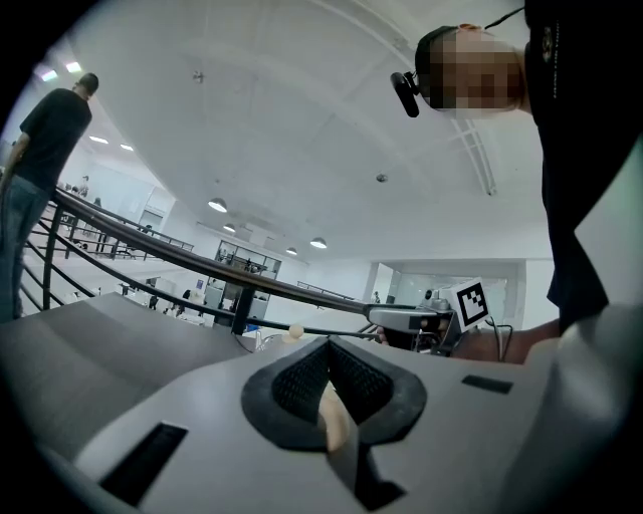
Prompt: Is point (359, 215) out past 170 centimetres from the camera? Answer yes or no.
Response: Yes.

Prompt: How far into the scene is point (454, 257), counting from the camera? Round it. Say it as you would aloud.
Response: Two hundred twenty-five centimetres.

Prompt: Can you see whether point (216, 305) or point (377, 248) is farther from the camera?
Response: Point (216, 305).

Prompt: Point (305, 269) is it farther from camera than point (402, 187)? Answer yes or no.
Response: Yes.

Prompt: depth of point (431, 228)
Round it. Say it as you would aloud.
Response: Two hundred seventy-seven centimetres.

